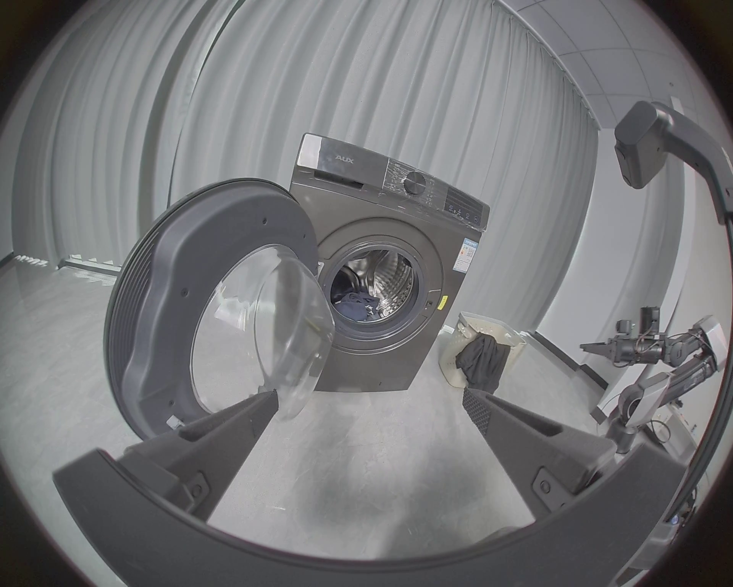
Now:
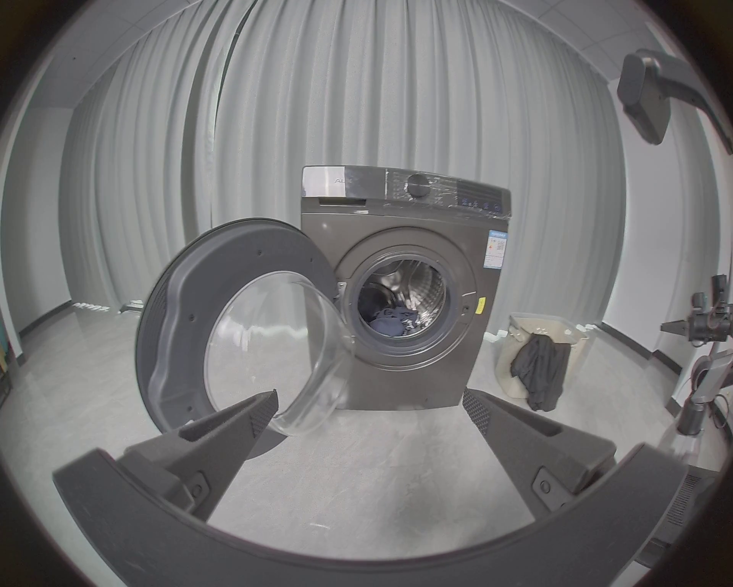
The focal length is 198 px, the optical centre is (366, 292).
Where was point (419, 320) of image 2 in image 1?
[378, 307]
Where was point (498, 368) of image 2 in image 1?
[442, 359]
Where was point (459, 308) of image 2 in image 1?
[423, 303]
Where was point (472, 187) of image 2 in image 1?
[460, 196]
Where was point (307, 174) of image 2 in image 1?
[307, 143]
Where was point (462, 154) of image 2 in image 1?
[446, 158]
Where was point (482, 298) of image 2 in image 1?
[445, 296]
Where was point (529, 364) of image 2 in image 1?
[473, 358]
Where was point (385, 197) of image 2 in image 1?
[382, 186]
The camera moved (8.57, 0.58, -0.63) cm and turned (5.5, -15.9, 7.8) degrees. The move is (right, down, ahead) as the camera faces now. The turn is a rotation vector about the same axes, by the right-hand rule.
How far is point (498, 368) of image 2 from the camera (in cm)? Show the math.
Match in image 1: (442, 359)
Lens distortion: too large to triangulate
Estimated depth: about 89.6 cm
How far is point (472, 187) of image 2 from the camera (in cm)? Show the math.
Match in image 1: (460, 196)
Lens distortion: too large to triangulate
Estimated depth: about 46.5 cm
